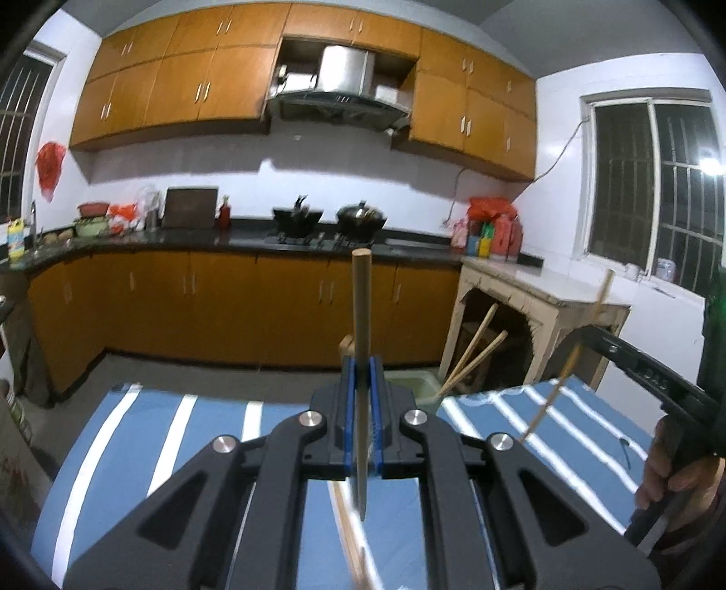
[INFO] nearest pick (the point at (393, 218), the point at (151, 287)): point at (151, 287)
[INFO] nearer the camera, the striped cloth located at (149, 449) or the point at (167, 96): striped cloth located at (149, 449)
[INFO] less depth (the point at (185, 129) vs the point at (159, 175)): point at (185, 129)
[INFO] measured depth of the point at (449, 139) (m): 1.53
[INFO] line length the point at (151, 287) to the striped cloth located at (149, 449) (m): 1.29
